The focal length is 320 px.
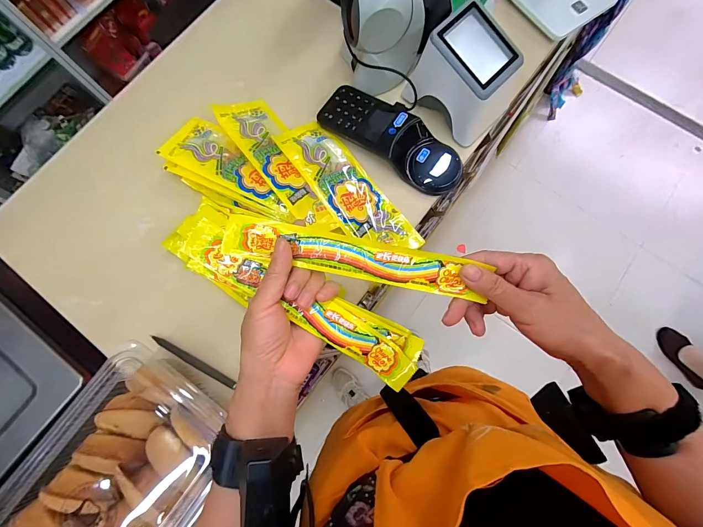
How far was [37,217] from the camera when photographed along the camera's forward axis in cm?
44.2

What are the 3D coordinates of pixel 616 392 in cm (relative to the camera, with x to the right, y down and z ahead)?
(20.5, 10.0, 24.6)

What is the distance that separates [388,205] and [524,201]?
3.952 ft

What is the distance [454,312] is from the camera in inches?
10.97

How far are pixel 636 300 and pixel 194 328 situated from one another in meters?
1.561

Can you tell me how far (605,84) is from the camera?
1.429 meters

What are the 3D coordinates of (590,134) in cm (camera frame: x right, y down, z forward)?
(112.4, -60.7, 149.1)

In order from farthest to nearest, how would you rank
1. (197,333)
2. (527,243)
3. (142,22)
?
(527,243) > (142,22) > (197,333)

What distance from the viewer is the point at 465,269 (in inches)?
10.80

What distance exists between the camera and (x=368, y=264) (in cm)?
28.2

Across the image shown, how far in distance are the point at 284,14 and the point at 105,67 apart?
1.093m

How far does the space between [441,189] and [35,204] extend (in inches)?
22.87

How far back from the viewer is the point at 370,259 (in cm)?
28.0

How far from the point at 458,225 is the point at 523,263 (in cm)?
126.1

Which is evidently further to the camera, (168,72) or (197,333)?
(168,72)

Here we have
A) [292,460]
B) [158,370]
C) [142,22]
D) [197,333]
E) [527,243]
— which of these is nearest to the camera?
[292,460]

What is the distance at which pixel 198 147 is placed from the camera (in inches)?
16.95

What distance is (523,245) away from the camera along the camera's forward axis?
1.418 metres

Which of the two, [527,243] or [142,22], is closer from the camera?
[142,22]

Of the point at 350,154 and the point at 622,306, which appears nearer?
the point at 350,154

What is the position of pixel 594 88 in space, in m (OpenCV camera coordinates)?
(1.104, -0.793, 1.437)

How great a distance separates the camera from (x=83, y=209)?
0.448 metres

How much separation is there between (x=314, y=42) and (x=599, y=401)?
625 mm
